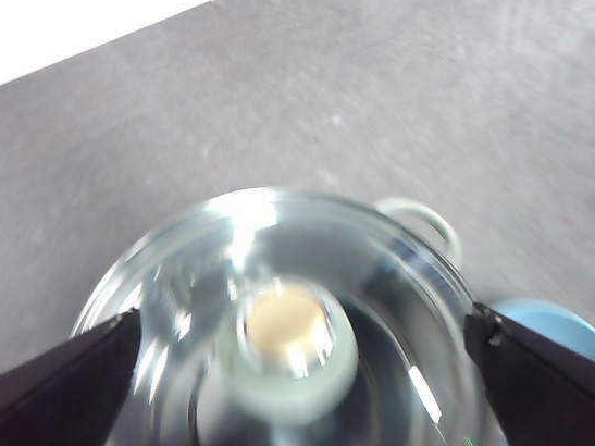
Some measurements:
- Which sits closer to the camera, the point at (508,159) or the point at (221,38), in this frame?
- That's the point at (508,159).
- how about the point at (330,78), is it farther than 1 m from the camera
(yes/no)
- No.
- What depth would a depth sensor at the camera report for the point at (37,411) in metres?
- Depth: 0.089 m.
- Let me know whether the point at (221,363) is farther from the camera than 0.18 m. (yes/no)
- Yes.
- What distance is the point at (512,243) from the camera at in metres?
- Approximately 0.483 m.
- Camera-to-point at (234,436) range in metres?
- Somewhere near 0.362 m.
